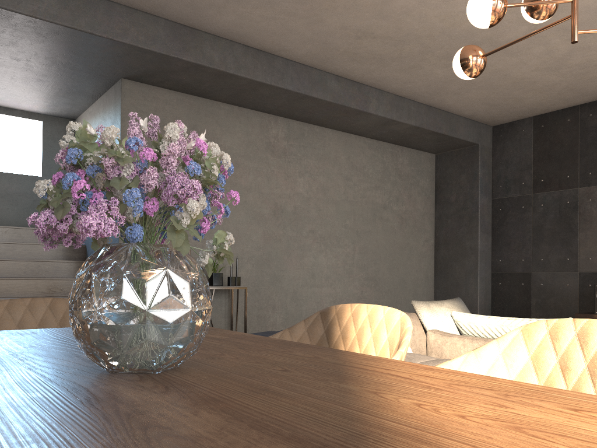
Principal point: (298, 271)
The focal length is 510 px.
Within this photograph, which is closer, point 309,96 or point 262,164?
point 309,96

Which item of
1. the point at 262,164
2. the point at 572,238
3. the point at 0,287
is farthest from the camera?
the point at 572,238

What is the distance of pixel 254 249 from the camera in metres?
5.68

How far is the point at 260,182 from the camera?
5.73 meters

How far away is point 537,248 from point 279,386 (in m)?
6.73

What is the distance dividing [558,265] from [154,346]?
6.66 meters

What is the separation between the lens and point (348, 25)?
4.37 metres

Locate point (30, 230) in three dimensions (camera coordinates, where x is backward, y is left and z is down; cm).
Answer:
(-557, 290, -44)

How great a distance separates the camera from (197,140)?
2.47 ft

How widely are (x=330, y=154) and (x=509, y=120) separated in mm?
2572

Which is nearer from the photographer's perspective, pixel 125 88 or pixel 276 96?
pixel 125 88

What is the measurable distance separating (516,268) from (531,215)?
28.3 inches

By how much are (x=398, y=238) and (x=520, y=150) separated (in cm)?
198

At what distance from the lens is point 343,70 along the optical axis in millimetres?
5323

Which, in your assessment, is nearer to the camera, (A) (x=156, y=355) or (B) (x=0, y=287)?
(A) (x=156, y=355)

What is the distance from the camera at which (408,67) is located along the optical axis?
523cm

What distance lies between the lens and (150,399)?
604 mm

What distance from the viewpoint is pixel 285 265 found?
594 cm

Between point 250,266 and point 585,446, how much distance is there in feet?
17.3

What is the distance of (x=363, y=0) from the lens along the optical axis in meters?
3.98

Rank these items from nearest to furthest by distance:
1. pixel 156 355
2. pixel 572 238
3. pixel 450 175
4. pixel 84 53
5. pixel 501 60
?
pixel 156 355
pixel 84 53
pixel 501 60
pixel 572 238
pixel 450 175

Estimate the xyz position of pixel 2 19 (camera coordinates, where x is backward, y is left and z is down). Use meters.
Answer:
(-3.73, 2.14, -1.82)

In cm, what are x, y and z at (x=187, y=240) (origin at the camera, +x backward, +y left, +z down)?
(-73, 16, -4)
